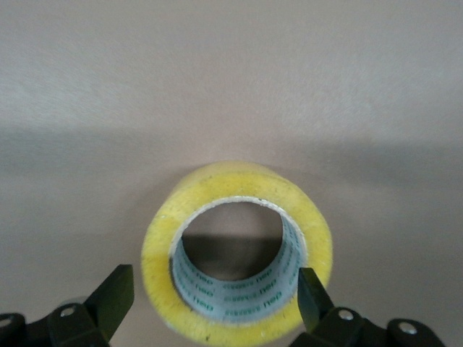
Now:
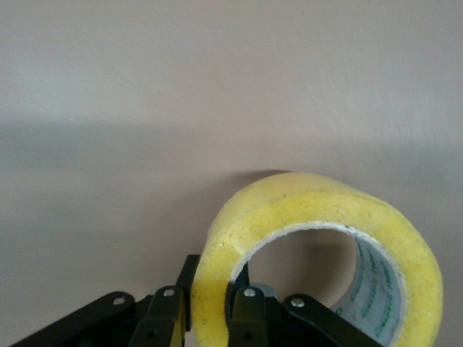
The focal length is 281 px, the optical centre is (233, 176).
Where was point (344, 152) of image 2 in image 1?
[277, 108]
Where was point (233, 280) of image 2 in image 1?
moved
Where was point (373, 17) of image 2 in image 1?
out of view
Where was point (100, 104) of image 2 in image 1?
[27, 64]
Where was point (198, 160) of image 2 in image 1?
[133, 120]
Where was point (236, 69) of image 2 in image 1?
[165, 27]
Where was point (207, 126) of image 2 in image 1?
[140, 85]
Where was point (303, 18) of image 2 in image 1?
out of view
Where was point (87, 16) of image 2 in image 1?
out of view
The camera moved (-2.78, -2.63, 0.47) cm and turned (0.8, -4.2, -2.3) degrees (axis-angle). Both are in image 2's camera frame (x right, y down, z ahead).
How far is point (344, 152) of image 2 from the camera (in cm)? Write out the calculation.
Match in image 1: (277, 108)
Lens distortion: small
Corrected for the turn = (277, 108) rotated by (-0.8, 4.2, 2.3) degrees = (301, 113)
Parallax in x = 301 - 344 = -43 px
Pixels from centre = 301 - 233 = 68 px
Depth = (focal length * move right - pixels from centre * move ahead) / parallax = (281 * (-2.78) - 68 * 0.47) / (-43) = (-781.18 - 31.96) / (-43) = -813.14 / (-43) = 18.9 cm
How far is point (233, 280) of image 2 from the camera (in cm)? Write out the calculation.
Match in image 1: it moved, so can't triangulate
Depth by eye ~ 11.9 cm
